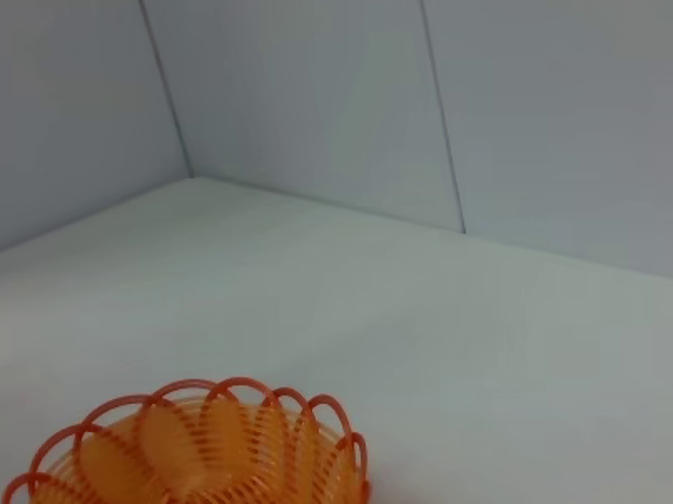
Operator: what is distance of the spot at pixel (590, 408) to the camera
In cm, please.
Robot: The camera is 46.6 cm from the spot at pixel (590, 408).
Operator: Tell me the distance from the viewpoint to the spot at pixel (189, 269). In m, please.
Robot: I'd estimate 0.760 m.
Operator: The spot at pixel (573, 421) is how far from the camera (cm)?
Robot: Approximately 46.0 cm.
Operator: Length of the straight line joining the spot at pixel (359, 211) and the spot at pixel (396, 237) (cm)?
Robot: Close to 7.6 cm.
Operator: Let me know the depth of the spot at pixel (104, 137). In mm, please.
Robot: Close to 958 mm.
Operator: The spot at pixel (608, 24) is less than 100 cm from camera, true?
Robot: yes
